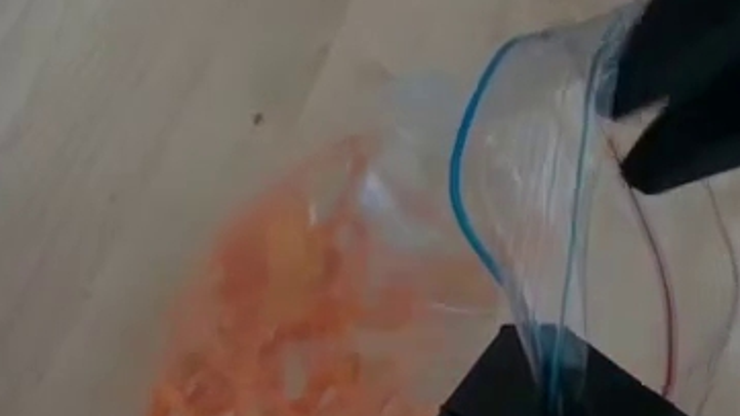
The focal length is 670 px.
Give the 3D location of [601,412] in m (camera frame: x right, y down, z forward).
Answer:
(0.026, 0.023, 0.070)

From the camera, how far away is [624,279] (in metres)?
0.38

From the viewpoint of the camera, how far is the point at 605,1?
0.43 meters

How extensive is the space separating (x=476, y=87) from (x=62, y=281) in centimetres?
21.8

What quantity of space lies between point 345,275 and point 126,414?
101 millimetres

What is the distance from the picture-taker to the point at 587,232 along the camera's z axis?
377mm

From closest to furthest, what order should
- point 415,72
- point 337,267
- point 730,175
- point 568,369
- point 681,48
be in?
point 568,369 < point 681,48 < point 337,267 < point 415,72 < point 730,175

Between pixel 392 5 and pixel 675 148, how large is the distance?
0.760 ft

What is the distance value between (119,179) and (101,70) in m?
0.04

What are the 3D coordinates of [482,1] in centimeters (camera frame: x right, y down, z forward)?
(6.5, -11.8, 37.9)

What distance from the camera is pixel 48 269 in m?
0.25

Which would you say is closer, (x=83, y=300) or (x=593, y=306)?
(x=83, y=300)

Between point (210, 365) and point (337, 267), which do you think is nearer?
point (210, 365)

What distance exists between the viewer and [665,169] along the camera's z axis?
0.468 ft

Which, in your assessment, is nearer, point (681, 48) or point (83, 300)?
point (681, 48)

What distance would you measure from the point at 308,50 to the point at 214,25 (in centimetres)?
4.2

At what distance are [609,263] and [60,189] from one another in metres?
0.28

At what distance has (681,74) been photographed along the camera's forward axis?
0.13m

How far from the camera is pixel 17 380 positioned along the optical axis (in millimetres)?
237

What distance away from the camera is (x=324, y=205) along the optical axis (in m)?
0.30

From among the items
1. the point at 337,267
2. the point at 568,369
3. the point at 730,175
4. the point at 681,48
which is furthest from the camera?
the point at 730,175

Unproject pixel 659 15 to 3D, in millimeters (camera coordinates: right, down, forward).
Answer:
(62, -42, 136)

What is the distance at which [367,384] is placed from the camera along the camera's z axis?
0.29 m
